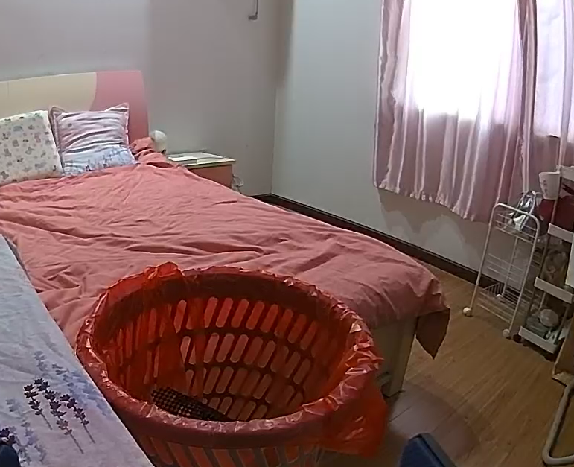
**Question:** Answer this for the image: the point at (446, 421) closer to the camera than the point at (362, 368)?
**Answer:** No.

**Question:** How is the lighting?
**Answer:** The window is overexposed, while the rest of the room is softly and somewhat dimly lit.

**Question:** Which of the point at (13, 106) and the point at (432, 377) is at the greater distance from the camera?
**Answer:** The point at (13, 106).

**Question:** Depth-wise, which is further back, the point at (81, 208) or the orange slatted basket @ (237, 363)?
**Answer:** The point at (81, 208).

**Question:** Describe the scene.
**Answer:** A bedroom holds a bed with reddish-pink bedding and two pillows, with a small bedside table beyond it. A red slatted basket lined with a thin red plastic bag stands in the foreground, next to a pale surface with a lavender print. Pink curtains hang at a bright window on the right, above white rolling racks on a wood-look floor.

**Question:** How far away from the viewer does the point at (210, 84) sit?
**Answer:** 300 centimetres.

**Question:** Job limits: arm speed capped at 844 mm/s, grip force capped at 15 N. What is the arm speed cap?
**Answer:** The arm speed is capped at 844 mm/s.

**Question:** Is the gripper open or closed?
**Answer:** It looks open.

